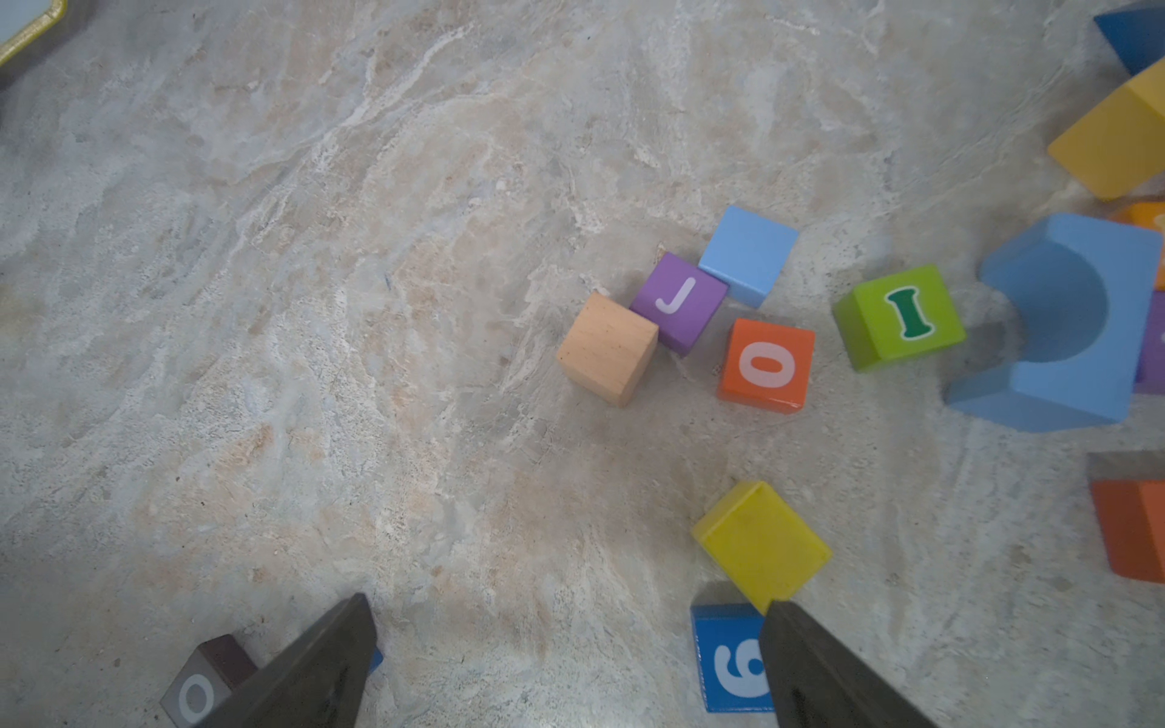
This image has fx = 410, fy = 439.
Would turning the camera right reduce the error in centring the plain yellow cube at (758, 539)? yes
Pushed sideways the short way to the frame's border, which border does the plain yellow cube at (758, 539) hit, left or right? right
